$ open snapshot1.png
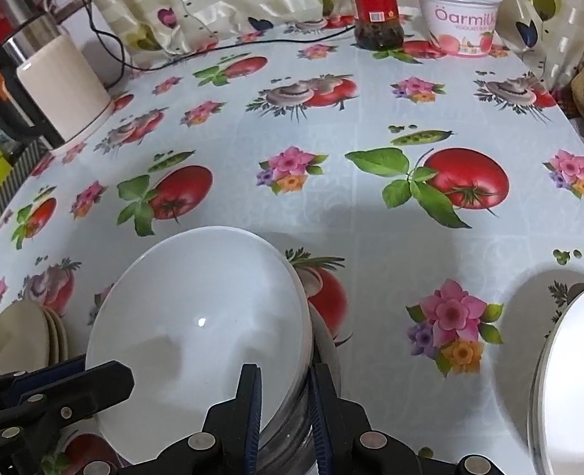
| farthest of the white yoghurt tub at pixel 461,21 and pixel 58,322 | white yoghurt tub at pixel 461,21 |
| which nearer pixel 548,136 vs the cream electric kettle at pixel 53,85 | pixel 548,136 |
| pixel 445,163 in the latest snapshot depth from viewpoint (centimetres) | 24.6 |
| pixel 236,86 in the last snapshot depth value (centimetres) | 40.9 |
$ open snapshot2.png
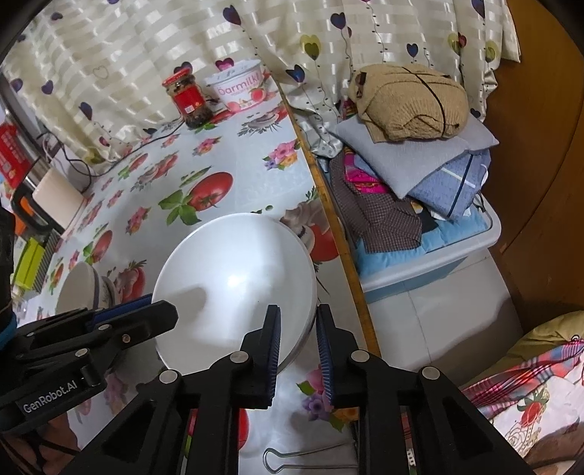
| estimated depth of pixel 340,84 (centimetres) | 50.8 |
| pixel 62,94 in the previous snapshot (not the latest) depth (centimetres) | 41.4 |
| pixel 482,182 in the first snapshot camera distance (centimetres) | 22.7 |
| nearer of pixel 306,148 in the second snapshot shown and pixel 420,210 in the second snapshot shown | pixel 306,148 in the second snapshot shown |
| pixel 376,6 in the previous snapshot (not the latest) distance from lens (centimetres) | 34.0 |
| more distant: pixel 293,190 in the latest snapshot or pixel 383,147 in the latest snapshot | pixel 383,147 in the latest snapshot |
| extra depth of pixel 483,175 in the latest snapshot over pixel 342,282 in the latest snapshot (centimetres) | 23.8 |
